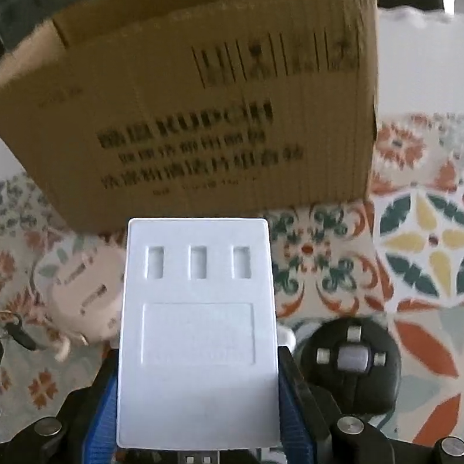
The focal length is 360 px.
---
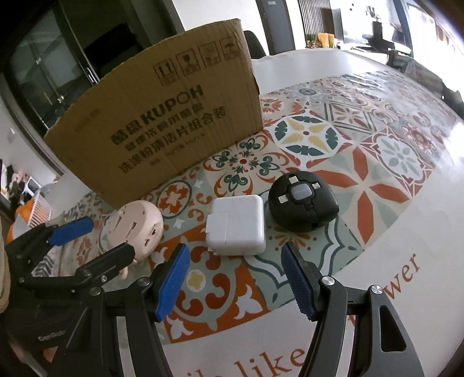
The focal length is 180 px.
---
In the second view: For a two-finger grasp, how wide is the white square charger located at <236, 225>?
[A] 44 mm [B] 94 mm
A

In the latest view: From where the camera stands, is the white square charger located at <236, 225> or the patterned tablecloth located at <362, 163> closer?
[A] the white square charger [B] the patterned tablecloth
A

